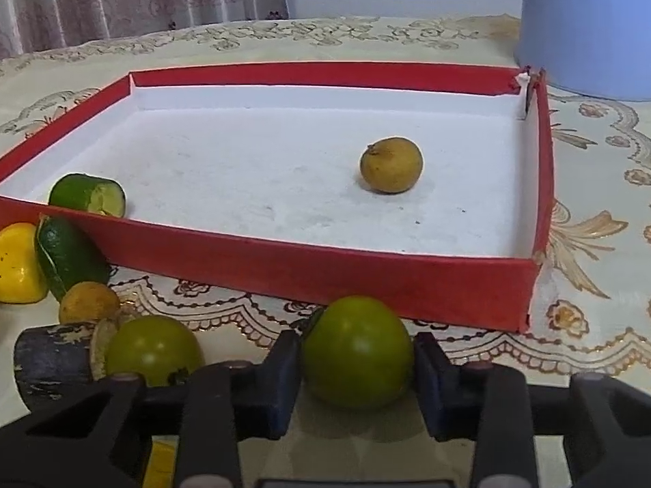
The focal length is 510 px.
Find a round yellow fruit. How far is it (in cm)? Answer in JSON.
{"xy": [391, 166], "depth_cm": 24.4}
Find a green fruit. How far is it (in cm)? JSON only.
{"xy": [357, 347], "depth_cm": 12.6}
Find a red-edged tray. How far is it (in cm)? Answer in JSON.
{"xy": [236, 162], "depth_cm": 30.0}
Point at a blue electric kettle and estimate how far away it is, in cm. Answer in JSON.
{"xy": [608, 15], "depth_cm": 33.4}
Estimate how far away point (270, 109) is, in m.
0.359
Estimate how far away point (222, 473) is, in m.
0.061
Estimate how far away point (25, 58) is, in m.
0.686
